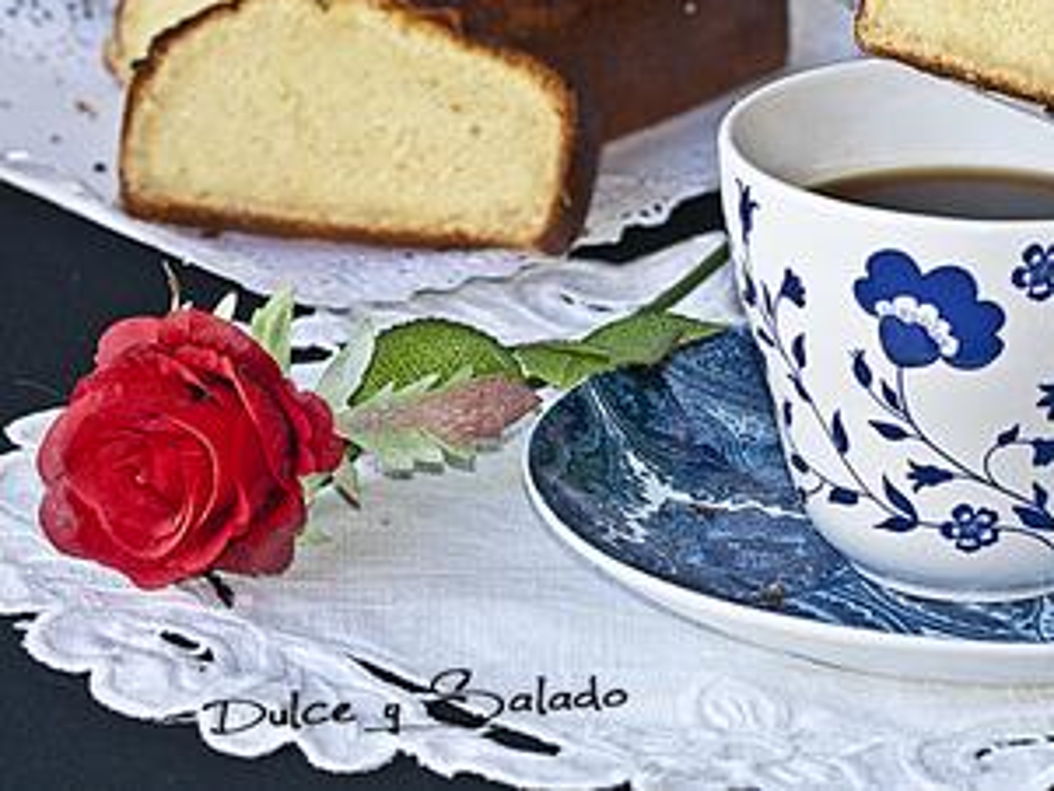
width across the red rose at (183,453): 4.9 cm.
